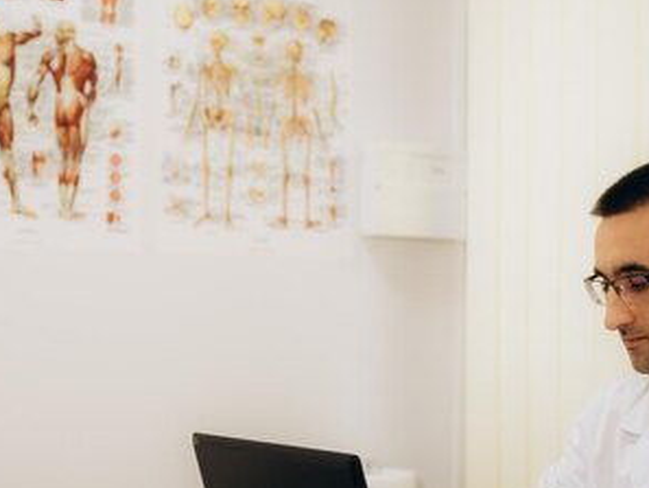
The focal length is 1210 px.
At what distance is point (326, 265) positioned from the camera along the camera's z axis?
10.9 feet

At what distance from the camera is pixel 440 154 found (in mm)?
3359

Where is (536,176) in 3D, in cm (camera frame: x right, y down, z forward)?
(52, -17, 296)

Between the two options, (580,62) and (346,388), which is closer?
(580,62)

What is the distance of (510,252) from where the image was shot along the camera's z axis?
303 cm

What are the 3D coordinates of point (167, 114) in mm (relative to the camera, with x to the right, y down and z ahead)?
(-391, -321, 3133)

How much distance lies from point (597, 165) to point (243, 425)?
1.15 meters

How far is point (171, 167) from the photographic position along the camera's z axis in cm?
312

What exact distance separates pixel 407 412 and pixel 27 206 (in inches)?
46.0

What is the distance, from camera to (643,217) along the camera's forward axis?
1905 millimetres

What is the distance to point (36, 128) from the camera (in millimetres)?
2979

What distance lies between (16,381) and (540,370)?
1.24 metres

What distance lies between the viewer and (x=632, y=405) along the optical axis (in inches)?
79.5

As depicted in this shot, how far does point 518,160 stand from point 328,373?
780 millimetres

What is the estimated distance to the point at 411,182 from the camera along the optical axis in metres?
3.30

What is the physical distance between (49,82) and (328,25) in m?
0.79

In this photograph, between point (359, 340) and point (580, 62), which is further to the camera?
point (359, 340)

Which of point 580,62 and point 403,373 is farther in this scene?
point 403,373

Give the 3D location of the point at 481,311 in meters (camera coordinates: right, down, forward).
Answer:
(0.41, 0.18, 3.13)

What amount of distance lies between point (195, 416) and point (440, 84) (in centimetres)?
119

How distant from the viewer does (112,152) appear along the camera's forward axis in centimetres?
306
